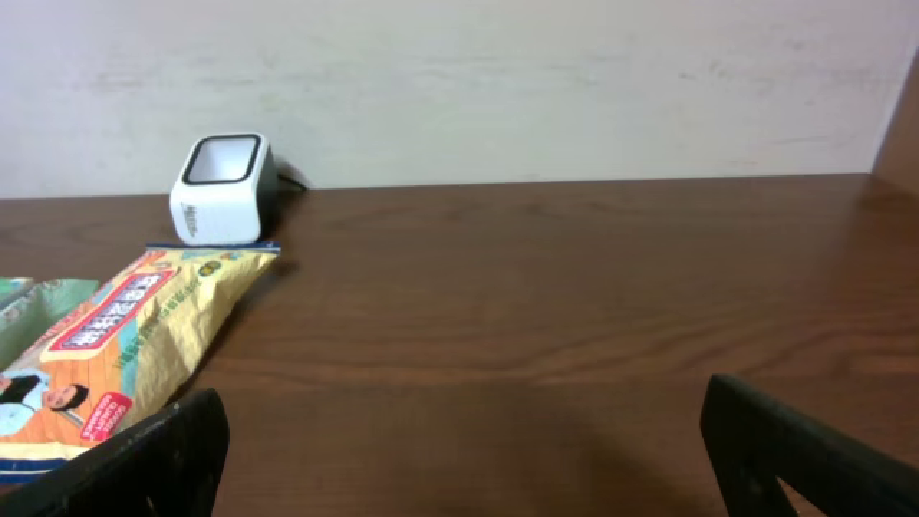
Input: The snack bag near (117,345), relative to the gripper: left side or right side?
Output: Left.
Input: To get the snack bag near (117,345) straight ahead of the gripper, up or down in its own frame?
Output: Down.
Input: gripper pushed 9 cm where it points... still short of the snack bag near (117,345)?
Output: Yes.
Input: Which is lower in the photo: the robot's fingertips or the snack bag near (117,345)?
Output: The robot's fingertips.
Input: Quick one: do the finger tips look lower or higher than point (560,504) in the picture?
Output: Higher.
